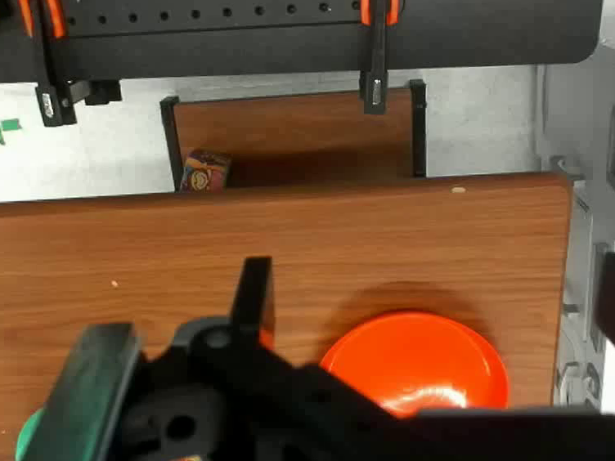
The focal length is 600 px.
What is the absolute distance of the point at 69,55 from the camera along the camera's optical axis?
0.484m

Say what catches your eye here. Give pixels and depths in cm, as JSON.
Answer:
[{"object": "black bench", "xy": [234, 50], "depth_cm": 47.3}, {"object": "plate", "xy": [418, 360], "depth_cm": 57.2}]

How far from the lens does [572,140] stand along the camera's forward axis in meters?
0.970

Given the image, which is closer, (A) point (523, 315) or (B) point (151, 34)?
(B) point (151, 34)

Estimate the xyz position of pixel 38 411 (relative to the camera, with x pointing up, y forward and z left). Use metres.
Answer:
(-0.184, 0.627, 0.273)

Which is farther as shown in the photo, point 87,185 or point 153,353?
point 87,185

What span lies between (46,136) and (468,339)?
108.2cm

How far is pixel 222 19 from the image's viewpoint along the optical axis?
0.459m

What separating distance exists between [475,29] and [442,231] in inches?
6.71

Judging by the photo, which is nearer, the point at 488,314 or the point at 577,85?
the point at 488,314

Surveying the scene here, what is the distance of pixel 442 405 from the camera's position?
58.3 cm

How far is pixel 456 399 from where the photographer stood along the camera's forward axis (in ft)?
1.901

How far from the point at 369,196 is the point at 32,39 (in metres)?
0.294

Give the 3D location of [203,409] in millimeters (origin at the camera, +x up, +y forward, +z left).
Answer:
(-34, 114, 19)

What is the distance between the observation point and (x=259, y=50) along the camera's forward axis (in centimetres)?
47.1

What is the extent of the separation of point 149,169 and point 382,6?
0.960 meters

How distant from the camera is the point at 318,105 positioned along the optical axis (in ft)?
3.267

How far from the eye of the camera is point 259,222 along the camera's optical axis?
1.737 ft
